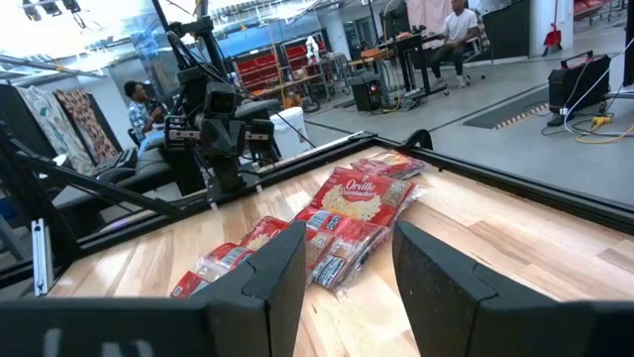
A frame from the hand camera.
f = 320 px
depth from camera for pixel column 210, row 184 0.83 metres
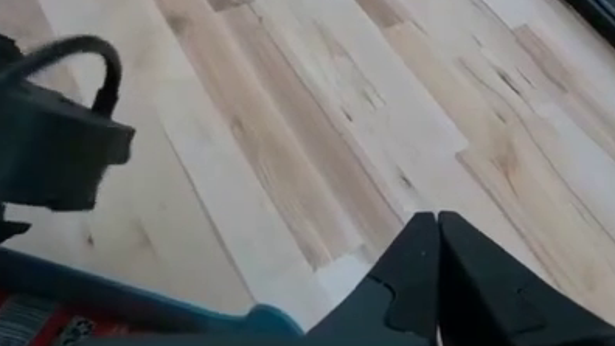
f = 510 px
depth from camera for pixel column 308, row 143 0.42 metres
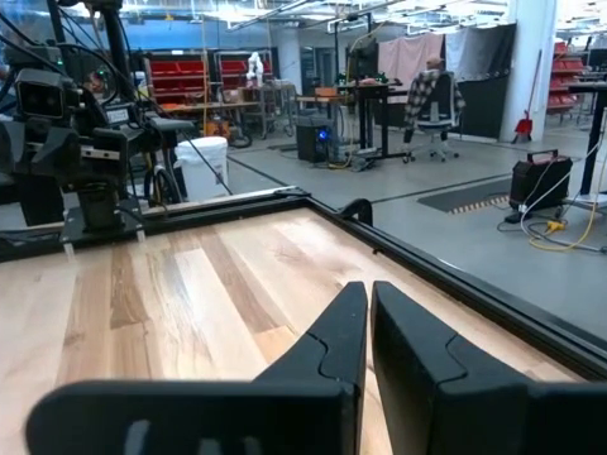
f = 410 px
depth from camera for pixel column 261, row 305 0.49 metres
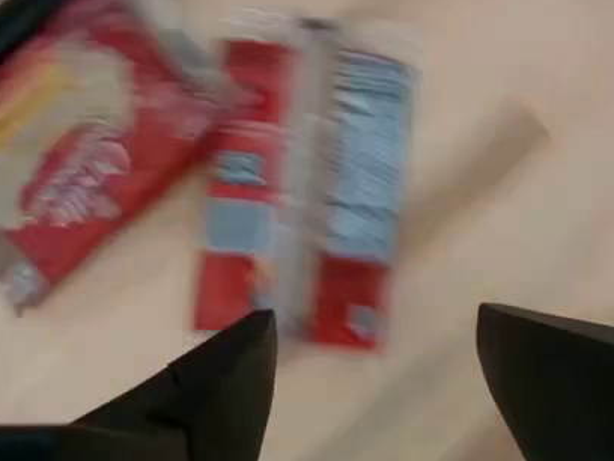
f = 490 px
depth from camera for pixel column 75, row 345 0.30 metres
